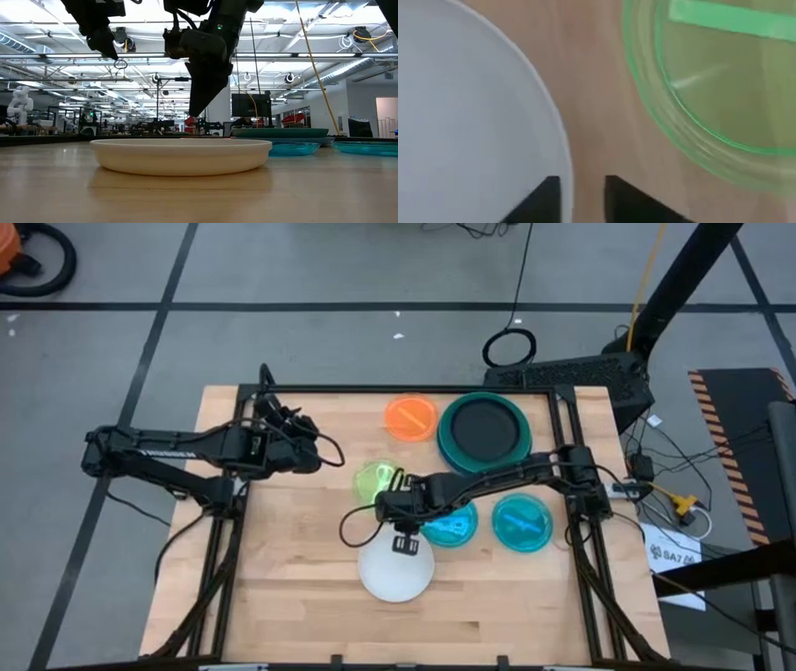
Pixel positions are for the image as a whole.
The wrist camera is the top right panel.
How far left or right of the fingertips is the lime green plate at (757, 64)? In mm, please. 90 millimeters to the right
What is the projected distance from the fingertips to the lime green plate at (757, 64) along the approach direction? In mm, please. 68 millimeters
